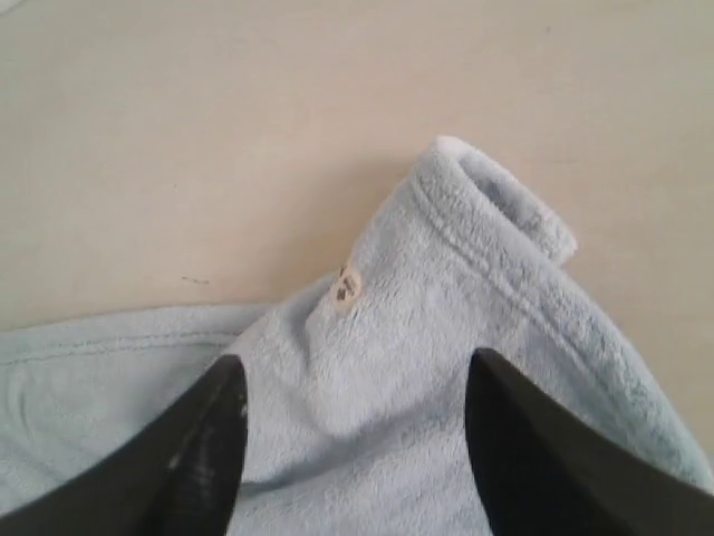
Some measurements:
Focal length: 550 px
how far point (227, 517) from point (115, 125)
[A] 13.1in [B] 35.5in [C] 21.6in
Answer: A
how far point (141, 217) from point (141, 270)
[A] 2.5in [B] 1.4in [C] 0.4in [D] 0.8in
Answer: B
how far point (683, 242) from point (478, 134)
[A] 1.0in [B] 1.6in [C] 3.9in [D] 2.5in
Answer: C
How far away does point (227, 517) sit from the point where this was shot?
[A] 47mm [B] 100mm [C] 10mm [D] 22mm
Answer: B
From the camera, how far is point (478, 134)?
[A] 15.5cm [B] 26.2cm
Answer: B
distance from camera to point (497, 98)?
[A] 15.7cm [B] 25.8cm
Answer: B
